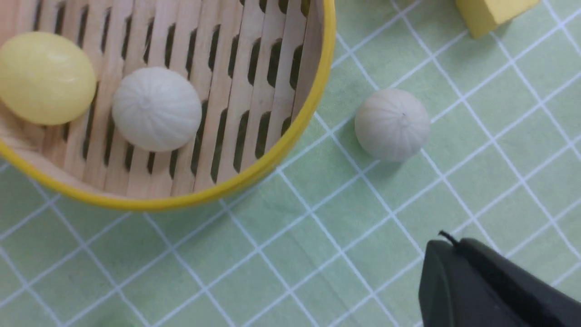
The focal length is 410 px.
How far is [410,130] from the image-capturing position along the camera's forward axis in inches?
10.59

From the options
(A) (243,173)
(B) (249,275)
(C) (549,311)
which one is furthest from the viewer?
(B) (249,275)

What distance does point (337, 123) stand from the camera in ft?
1.00

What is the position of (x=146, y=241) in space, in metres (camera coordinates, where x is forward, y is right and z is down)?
(0.298, -0.106, 0.053)

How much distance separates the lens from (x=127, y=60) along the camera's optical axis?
271 mm

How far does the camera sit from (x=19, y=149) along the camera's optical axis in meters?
0.24

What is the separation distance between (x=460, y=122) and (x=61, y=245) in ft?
1.00

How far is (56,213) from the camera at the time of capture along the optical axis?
29.5 centimetres

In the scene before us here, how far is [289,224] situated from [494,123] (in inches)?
6.78

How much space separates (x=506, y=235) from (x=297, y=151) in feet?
0.56

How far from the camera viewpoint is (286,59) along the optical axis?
27.6 cm

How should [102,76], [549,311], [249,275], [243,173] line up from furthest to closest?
[249,275]
[102,76]
[243,173]
[549,311]

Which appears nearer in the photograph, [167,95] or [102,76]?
[167,95]

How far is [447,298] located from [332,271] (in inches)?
8.67

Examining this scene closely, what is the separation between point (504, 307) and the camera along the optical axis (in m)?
0.09

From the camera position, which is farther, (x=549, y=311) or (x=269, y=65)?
(x=269, y=65)

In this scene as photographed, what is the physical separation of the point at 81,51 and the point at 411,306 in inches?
11.20

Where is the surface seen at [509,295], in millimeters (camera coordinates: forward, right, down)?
(89, 47, 28)

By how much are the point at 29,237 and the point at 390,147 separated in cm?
26.2

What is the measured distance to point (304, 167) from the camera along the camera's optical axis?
0.997 feet

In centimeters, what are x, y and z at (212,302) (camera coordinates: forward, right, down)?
(30.0, -5.9, 9.8)

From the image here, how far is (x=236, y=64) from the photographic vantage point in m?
0.28
